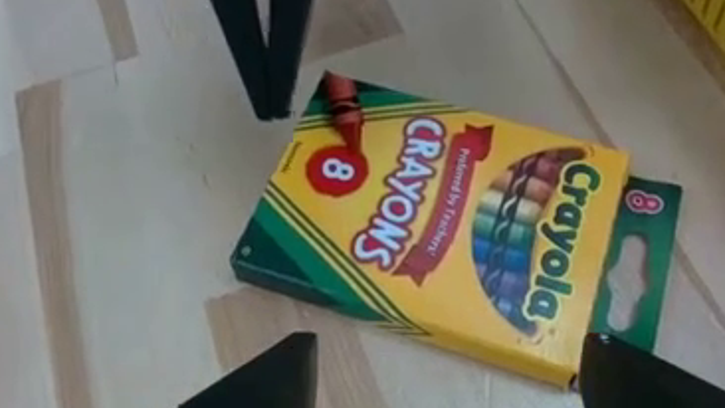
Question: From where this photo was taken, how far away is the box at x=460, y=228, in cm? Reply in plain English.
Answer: Seen from the camera, the box at x=460, y=228 lies at a depth of 17.7 cm.

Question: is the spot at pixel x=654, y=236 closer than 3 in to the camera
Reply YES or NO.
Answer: NO.

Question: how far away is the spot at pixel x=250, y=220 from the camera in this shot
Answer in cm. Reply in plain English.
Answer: The z-distance from the camera to the spot at pixel x=250, y=220 is 18.4 cm.

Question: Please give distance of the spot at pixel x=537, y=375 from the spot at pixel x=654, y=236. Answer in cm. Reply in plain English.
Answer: In the real scene, the spot at pixel x=537, y=375 and the spot at pixel x=654, y=236 are separated by 5.3 cm, point to point.

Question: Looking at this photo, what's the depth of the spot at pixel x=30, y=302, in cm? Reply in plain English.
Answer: In camera coordinates, the spot at pixel x=30, y=302 has a depth of 18.1 cm.

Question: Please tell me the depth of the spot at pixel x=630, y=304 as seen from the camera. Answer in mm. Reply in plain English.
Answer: The range from the camera to the spot at pixel x=630, y=304 is 167 mm.

